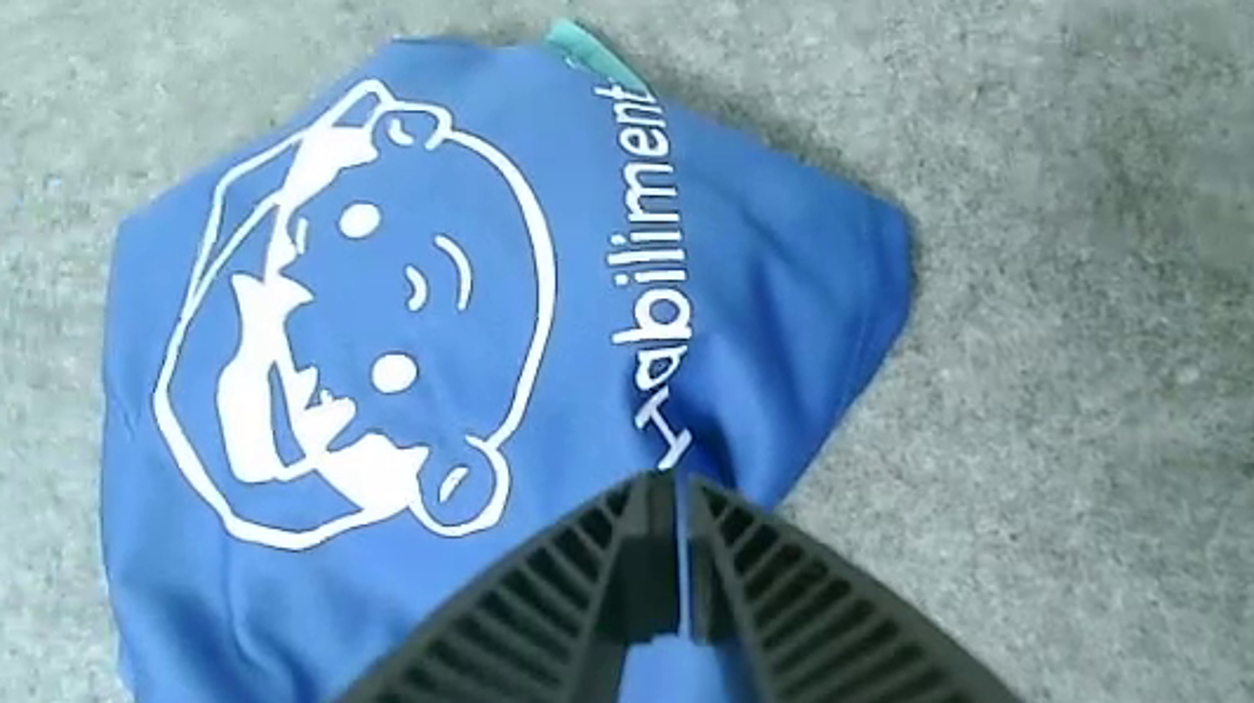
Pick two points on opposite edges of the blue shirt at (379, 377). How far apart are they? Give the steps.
True span ~ 22.6 cm
Edge pixels: (103, 519), (798, 162)
Span in pixels = sqrt((798 - 103)**2 + (519 - 162)**2) = 781 px
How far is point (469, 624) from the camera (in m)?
0.101
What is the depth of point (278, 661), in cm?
28.7
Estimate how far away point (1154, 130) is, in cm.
31.0
